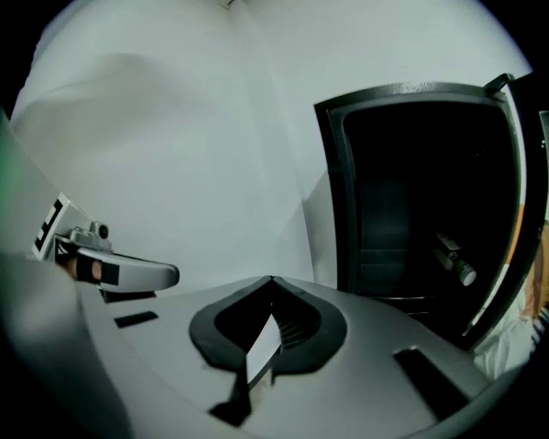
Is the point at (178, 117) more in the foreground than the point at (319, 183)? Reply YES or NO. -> YES
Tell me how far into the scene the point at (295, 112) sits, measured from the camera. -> ~49.2cm
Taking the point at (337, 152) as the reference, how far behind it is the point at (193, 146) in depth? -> ~15.6cm
